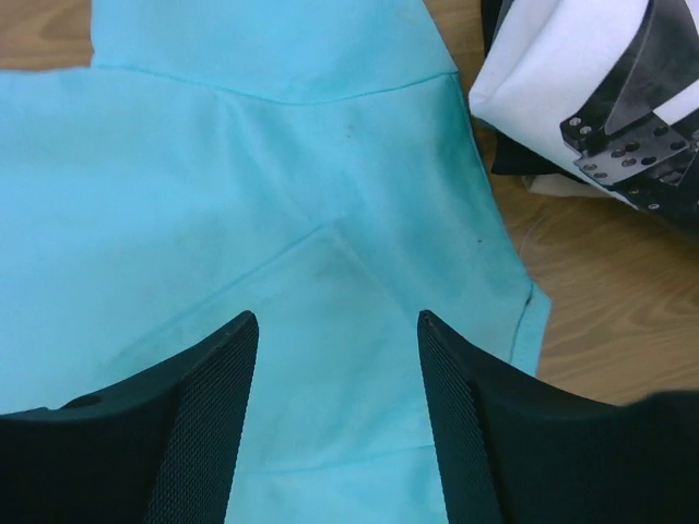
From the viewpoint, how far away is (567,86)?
13.8 centimetres

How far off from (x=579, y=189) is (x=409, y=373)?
13.5 cm

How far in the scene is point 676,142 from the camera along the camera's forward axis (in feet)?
0.455

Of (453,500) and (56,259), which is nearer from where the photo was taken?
(453,500)

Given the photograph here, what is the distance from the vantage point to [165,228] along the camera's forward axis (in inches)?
8.95

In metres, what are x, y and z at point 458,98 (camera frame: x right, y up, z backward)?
(0.058, 0.091, -0.234)

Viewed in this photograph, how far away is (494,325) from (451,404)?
0.524 feet

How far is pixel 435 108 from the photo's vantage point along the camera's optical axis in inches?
9.19

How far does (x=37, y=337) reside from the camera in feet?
0.742

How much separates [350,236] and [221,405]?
0.141 meters

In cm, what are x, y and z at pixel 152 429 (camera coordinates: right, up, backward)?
(-3.4, -2.8, -7.2)

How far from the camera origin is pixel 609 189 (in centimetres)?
15.6

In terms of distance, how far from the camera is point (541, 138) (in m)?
0.152

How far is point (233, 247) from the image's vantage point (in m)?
0.231

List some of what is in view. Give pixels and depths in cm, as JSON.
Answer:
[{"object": "white t-shirt", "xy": [568, 76], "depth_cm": 13.7}]

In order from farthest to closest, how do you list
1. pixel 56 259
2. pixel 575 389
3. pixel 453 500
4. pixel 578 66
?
pixel 575 389, pixel 56 259, pixel 578 66, pixel 453 500

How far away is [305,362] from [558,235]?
16.1 cm

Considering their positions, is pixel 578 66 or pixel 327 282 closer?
pixel 578 66
